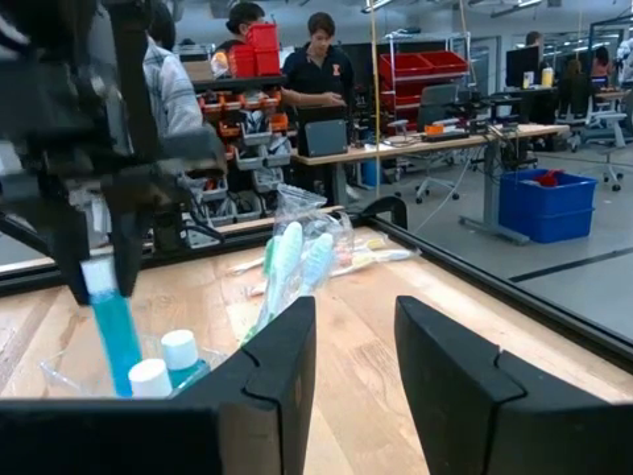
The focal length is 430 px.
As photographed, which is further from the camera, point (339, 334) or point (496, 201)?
point (496, 201)

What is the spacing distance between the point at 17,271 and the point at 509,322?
2.419ft

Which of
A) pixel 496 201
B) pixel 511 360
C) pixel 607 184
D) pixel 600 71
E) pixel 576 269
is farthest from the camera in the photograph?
pixel 600 71

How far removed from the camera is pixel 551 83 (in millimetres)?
4203

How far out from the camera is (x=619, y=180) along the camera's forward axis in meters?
3.700

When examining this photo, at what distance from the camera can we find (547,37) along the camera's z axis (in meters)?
4.732

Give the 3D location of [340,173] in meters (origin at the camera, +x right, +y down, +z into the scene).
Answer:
(0.141, -0.373, 2.499)

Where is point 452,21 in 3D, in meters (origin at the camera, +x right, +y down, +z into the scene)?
(1.494, -2.366, 4.668)

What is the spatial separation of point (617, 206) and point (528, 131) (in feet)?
4.427

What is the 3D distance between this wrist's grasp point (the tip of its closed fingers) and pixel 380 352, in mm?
327

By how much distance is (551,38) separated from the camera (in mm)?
4743

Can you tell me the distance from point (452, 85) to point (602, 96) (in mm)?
1333

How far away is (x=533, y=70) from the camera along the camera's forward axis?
4.445m

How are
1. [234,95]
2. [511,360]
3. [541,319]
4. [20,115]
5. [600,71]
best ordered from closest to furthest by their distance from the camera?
[511,360] < [20,115] < [541,319] < [234,95] < [600,71]

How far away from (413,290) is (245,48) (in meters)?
1.920

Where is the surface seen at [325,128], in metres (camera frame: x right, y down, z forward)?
(0.044, -0.576, 2.263)

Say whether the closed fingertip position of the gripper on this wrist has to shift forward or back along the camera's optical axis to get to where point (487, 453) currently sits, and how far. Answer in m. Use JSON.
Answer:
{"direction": "back", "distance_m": 0.048}

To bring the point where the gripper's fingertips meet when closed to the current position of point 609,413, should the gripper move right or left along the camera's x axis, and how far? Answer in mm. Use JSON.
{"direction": "right", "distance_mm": 17}

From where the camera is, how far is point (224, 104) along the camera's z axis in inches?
82.18

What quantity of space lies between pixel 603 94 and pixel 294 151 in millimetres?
3275

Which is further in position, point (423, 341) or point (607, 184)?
point (607, 184)

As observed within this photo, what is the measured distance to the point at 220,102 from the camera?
6.849ft

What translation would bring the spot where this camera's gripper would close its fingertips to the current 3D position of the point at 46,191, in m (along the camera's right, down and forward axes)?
(-0.173, -0.046, 0.146)

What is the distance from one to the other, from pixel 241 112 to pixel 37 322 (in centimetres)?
175.8

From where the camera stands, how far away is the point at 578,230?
281.9cm

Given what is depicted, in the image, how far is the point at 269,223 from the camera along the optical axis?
82.9 cm
